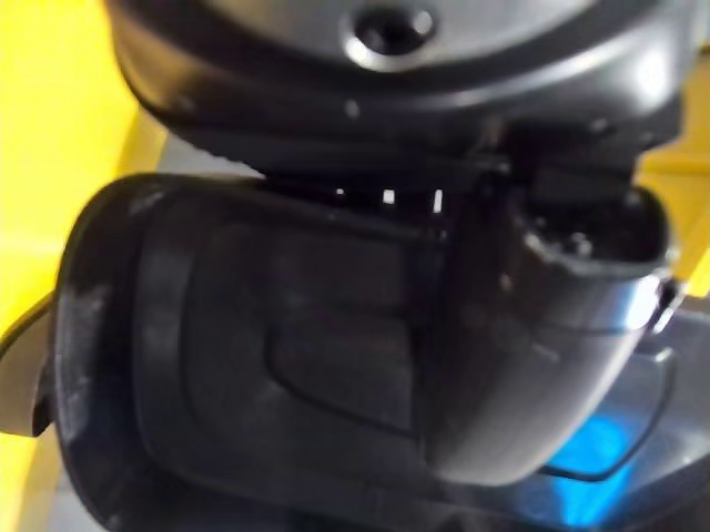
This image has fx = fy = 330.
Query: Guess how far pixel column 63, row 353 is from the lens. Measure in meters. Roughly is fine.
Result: Approx. 0.11 meters
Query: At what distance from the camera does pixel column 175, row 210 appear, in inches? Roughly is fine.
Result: Approx. 4 inches
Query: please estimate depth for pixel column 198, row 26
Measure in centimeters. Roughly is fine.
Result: Approx. 4 centimeters
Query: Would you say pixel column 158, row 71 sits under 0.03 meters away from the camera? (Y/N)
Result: N
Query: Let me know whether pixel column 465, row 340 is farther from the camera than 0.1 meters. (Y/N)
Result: N
